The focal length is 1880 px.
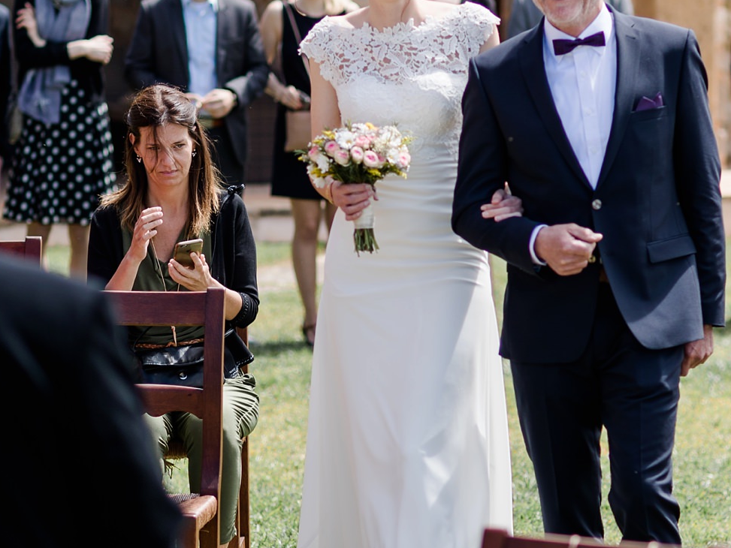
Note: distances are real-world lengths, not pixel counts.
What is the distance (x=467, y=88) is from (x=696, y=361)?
99 cm

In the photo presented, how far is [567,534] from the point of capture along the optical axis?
523 centimetres

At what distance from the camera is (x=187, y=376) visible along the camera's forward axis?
605 cm

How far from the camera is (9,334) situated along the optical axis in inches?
88.8

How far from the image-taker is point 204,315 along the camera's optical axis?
18.1 ft

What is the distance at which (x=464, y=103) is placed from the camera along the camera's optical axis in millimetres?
5145

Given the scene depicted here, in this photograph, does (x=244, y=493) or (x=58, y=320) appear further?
(x=244, y=493)

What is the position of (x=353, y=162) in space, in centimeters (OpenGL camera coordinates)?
(-3, 31, -517)

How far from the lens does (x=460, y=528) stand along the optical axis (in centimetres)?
523

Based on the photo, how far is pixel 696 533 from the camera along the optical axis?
6874mm

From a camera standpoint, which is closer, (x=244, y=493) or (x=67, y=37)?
(x=244, y=493)

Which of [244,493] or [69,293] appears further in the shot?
[244,493]

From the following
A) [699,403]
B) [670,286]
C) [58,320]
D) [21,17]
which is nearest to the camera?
[58,320]

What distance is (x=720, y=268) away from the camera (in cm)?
509

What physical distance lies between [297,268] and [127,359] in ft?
27.4

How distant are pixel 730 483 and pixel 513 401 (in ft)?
8.26

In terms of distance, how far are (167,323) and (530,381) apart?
3.76ft

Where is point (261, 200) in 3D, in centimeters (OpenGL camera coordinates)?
(-85, 60, -1546)

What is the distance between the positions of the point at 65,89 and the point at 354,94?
614 cm

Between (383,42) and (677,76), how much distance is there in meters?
0.88

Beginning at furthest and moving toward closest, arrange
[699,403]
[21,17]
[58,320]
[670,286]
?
1. [21,17]
2. [699,403]
3. [670,286]
4. [58,320]

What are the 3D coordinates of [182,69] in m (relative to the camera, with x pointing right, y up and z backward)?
(-1.03, 1.16, -10.73)

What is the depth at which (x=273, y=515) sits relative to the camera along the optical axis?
7359mm
